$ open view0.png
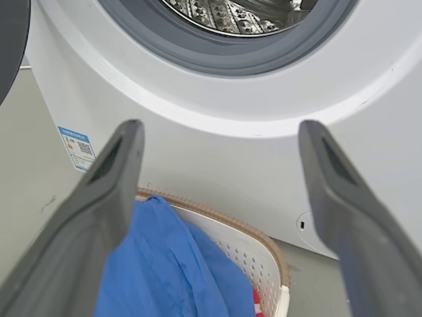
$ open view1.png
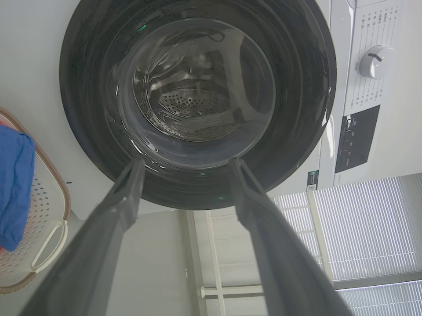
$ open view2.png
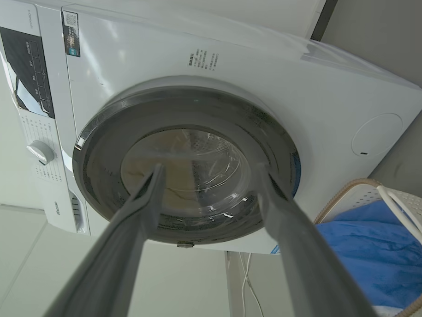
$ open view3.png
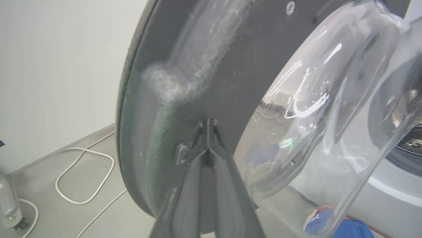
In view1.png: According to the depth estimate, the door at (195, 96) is 0.473 meters from the camera.
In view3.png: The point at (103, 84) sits 0.705 meters from the camera.
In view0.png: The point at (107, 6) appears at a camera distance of 0.488 meters.
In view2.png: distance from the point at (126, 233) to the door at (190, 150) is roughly 0.470 meters
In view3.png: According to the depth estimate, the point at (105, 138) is 0.875 meters from the camera.
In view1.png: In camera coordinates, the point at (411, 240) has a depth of 1.870 meters.
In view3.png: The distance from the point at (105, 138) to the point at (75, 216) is 0.408 meters.
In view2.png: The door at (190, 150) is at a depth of 0.543 meters.
